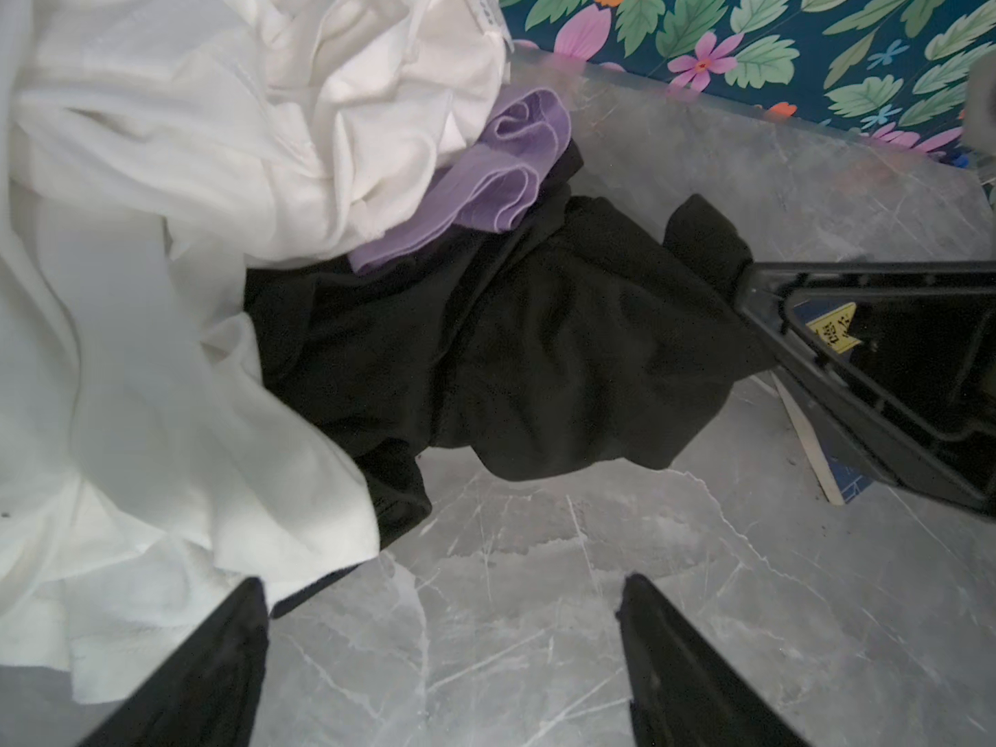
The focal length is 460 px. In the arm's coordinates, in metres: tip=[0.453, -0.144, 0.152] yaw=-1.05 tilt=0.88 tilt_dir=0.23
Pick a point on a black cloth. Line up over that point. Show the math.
Black cloth: pixel (555, 345)
Spot straight below the gripper: (350, 564)
Error right in the picture ≈ 0.064 m
Error up in the picture ≈ 0.077 m
Picture right, in the arm's axes = (cos(yaw), sin(yaw)) = (cos(-1.05), sin(-1.05)) = (0.498, -0.867)
Picture up, in the arm's axes = (-sin(yaw), cos(yaw)) = (0.867, 0.498)
Move = error right × picture right + error up × picture up = 0.064 × (0.498, -0.867) + 0.077 × (0.867, 0.498) = (0.099, -0.017) m
New position = tip + move = (0.453, -0.144) + (0.099, -0.017) = (0.552, -0.161) m
Distance to move = √(0.099² + (-0.017)²) = 0.100 m
Already lined up (within 0.02 m)? 0.100 ≥ 0.02, so no
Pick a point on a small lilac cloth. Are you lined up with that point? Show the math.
Small lilac cloth: pixel (482, 193)
Spot straight below the gripper: (350, 564)
Error right in the picture ≈ 0.031 m
Error up in the picture ≈ 0.133 m
Picture right, in the arm's axes = (cos(yaw), sin(yaw)) = (cos(-1.05), sin(-1.05)) = (0.498, -0.867)
Picture up, in the arm's axes = (-sin(yaw), cos(yaw)) = (0.867, 0.498)
Move = error right × picture right + error up × picture up = 0.031 × (0.498, -0.867) + 0.133 × (0.867, 0.498) = (0.131, 0.039) m
New position = tip + move = (0.453, -0.144) + (0.131, 0.039) = (0.584, -0.105) m
Distance to move = √(0.131² + 0.039²) = 0.137 m
Lined up (within 0.02 m)? 0.137 ≥ 0.02, so no
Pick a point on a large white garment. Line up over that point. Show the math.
Large white garment: pixel (66, 467)
Spot straight below the gripper: (350, 564)
Error right in the picture ≈ -0.103 m
Error up in the picture ≈ 0.032 m
Picture right, in the arm's axes = (cos(yaw), sin(yaw)) = (cos(-1.05), sin(-1.05)) = (0.498, -0.867)
Picture up, in the arm's axes = (-sin(yaw), cos(yaw)) = (0.867, 0.498)
Move = error right × picture right + error up × picture up = -0.103 × (0.498, -0.867) + 0.032 × (0.867, 0.498) = (-0.024, 0.105) m
New position = tip + move = (0.453, -0.144) + (-0.024, 0.105) = (0.429, -0.039) m
Distance to move = √((-0.024)² + 0.105²) = 0.108 m
Already lined up (within 0.02 m)? 0.108 ≥ 0.02, so no
